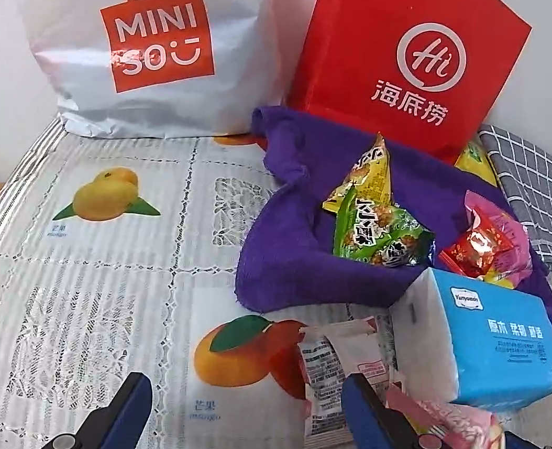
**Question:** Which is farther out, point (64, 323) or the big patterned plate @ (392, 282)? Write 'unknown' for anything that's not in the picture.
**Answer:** unknown

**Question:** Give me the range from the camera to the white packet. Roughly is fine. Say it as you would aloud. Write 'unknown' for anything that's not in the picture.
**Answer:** Sixteen centimetres.

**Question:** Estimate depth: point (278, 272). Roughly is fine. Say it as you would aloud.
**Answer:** Nineteen centimetres.

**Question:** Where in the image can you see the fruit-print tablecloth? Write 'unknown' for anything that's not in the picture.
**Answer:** (106, 297)

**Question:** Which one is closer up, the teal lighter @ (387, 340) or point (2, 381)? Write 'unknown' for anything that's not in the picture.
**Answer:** unknown

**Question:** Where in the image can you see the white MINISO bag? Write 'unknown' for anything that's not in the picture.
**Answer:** (152, 34)

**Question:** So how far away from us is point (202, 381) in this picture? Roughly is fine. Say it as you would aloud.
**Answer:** Sixteen centimetres.

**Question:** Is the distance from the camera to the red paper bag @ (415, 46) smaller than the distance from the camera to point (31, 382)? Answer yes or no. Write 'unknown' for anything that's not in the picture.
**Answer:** No.

